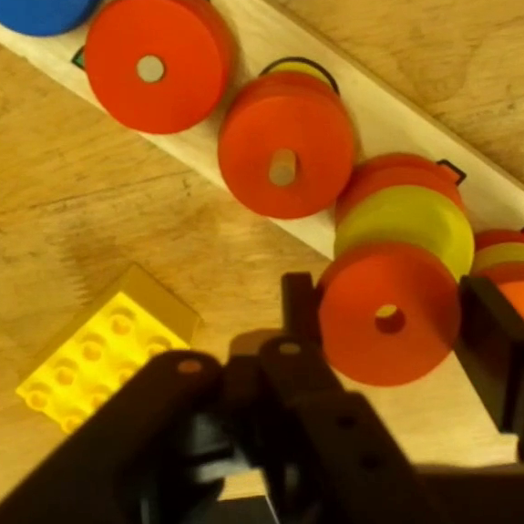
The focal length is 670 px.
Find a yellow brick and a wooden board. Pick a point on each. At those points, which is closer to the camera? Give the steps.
Yellow brick: at (106, 363), depth ≈ 22.9 cm
Wooden board: at (389, 125), depth ≈ 19.5 cm
Comparison: 19.5 < 22.9
Closer to the camera: wooden board
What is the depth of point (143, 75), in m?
0.173
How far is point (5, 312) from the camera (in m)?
0.248
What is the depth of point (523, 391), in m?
0.132
